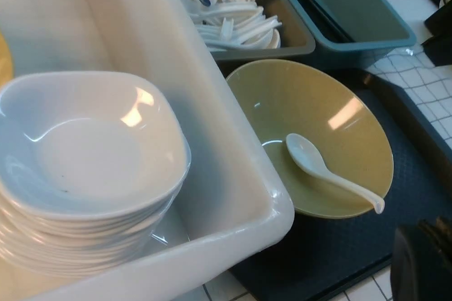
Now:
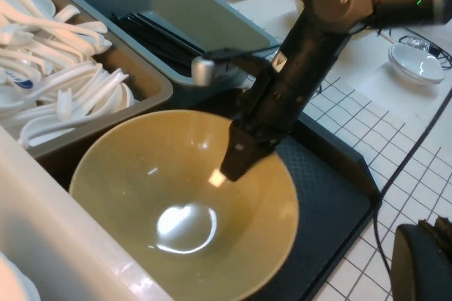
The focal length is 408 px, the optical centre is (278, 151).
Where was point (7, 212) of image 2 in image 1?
[175, 90]
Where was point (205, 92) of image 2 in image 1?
[336, 62]
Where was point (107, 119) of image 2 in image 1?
[255, 52]
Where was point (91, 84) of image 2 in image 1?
[251, 21]
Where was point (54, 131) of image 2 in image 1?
[212, 46]
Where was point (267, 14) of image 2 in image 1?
[408, 16]
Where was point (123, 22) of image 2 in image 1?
out of view
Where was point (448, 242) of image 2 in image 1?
on the gripper
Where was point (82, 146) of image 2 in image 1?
[233, 66]
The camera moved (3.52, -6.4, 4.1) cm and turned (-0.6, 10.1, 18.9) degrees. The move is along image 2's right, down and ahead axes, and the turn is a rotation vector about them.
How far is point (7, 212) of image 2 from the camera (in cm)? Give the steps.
Same point in image 1: (175, 90)
Lens distortion: small
Corrected for the turn = (175, 90) rotated by (0.6, -10.1, -18.9) degrees = (79, 133)
Shift in y = 133 - 212 = -79 px
Pixels from centre = 133 - 151 = -18 px
Depth = (focal length * move down - pixels from centre * move ahead) / shift = (408 * (-6.4) - (-18) * 4.1) / (-79) = (-2611.2 - (-73.8)) / (-79) = -2537.4 / (-79) = 32.1 cm
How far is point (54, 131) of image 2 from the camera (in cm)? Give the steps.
Same point in image 1: (212, 46)
Lens distortion: small
Corrected for the turn = (212, 46) rotated by (0.6, -10.1, -18.9) degrees = (103, 77)
Shift in y = 77 - 131 = -54 px
Pixels from centre = 77 - 151 = -74 px
Depth = (focal length * move down - pixels from centre * move ahead) / shift = (408 * (-6.4) - (-74) * 4.1) / (-54) = (-2611.2 - (-303.4)) / (-54) = -2307.8 / (-54) = 42.7 cm
